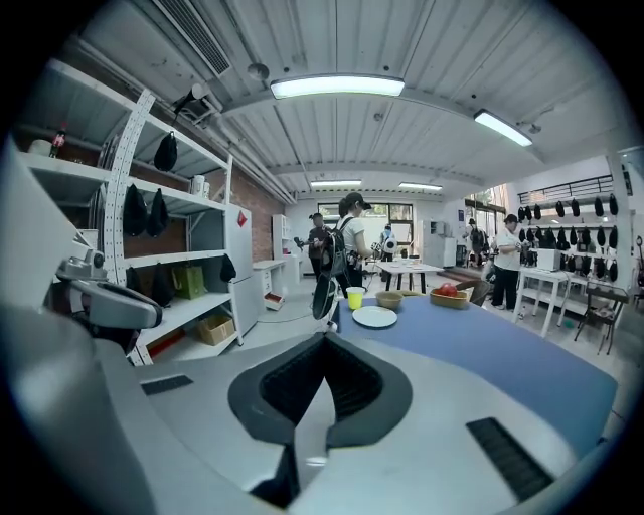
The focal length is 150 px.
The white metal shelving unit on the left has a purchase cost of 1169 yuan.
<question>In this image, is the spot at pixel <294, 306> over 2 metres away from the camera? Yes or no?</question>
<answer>Yes</answer>
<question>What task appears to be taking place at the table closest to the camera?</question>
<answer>Possibly handling or arranging tableware</answer>
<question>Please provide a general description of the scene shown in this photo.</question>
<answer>The photo shows a wide, fisheye view of a bright indoor workspace with a corrugated white ceiling and fluorescent lights. A blue-topped table holding a few tableware items stands in front of the camera, with white metal shelving on the left. Several people stand in the background near other tables and racks of hanging dark objects.</answer>
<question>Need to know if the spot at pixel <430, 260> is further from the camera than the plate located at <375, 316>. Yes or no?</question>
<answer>Yes</answer>
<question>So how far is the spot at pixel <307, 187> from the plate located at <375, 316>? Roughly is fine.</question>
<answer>Around 4.8 metres</answer>
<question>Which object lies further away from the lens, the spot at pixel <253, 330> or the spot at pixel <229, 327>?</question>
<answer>The spot at pixel <253, 330></answer>
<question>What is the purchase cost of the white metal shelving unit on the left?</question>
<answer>1169 yuan</answer>
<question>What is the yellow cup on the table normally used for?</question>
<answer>It is normally used for holding beverages to drink.</answer>
